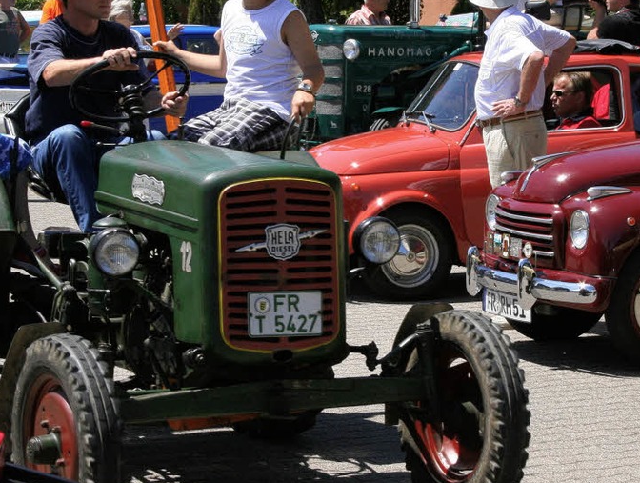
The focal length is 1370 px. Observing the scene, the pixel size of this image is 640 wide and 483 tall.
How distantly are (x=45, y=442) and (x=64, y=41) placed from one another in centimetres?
211

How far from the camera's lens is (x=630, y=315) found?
24.8ft

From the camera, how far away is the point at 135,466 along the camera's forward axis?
587cm

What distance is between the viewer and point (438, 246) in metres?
9.72

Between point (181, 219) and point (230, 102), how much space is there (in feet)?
4.38

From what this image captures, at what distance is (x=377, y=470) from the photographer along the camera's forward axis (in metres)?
5.87

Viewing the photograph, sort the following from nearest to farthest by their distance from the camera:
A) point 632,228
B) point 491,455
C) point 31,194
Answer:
point 491,455 → point 632,228 → point 31,194

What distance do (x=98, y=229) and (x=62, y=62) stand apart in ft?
2.77

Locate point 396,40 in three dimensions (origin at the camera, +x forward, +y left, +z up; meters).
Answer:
(12.37, -0.69, 1.82)

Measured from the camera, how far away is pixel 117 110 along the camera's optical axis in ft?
19.6

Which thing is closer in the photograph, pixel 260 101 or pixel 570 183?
pixel 260 101

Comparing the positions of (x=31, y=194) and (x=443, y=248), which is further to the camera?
(x=31, y=194)

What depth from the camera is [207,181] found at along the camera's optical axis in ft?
15.9

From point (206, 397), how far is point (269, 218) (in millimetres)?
673

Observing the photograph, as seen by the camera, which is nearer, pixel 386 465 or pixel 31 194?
pixel 386 465

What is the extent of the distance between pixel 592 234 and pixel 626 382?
0.83 meters

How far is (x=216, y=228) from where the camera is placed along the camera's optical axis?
4826 mm

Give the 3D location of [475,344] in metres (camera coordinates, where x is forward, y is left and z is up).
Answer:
(5.02, -0.57, -0.38)

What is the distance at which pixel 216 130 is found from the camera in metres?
5.67

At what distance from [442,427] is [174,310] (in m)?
1.11

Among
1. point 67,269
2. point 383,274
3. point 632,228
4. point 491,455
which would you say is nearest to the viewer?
point 491,455

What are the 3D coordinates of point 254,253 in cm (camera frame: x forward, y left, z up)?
(490, 23, -4)

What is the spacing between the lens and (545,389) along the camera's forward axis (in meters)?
7.39
